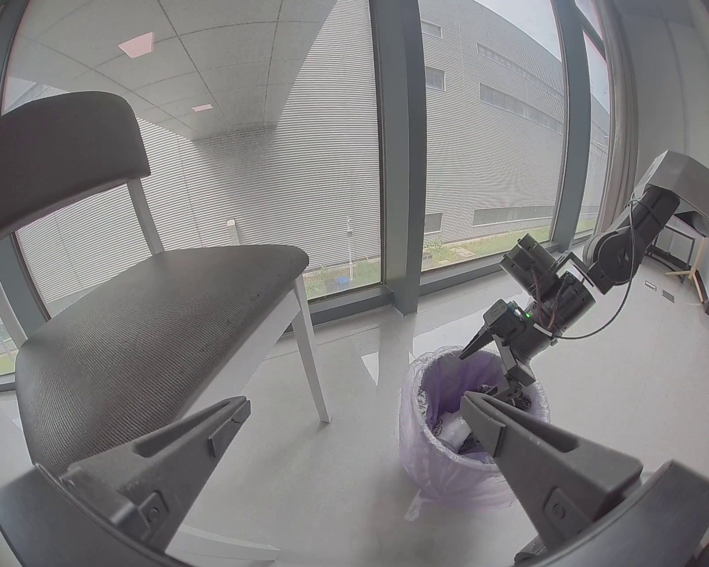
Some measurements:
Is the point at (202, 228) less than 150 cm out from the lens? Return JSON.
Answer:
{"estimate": true}
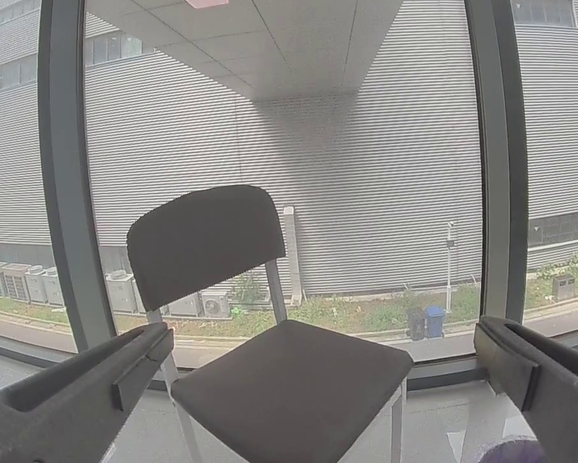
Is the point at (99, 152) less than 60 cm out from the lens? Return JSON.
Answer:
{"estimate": false}
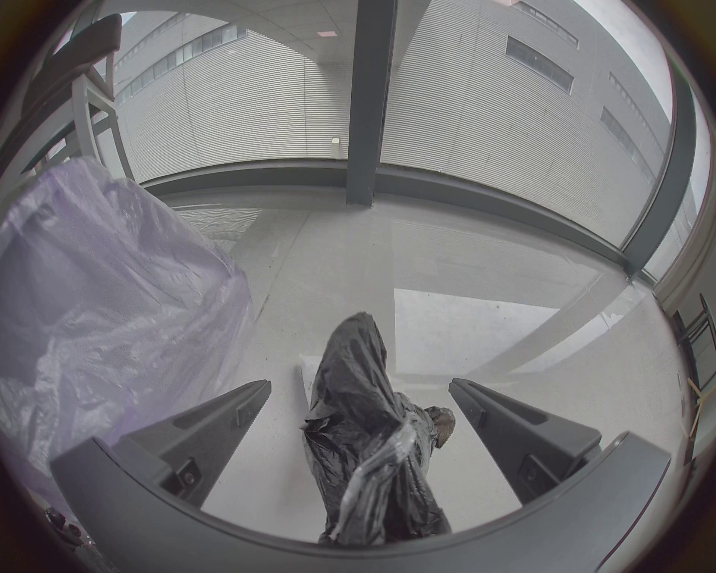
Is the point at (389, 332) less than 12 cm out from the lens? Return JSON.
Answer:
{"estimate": false}
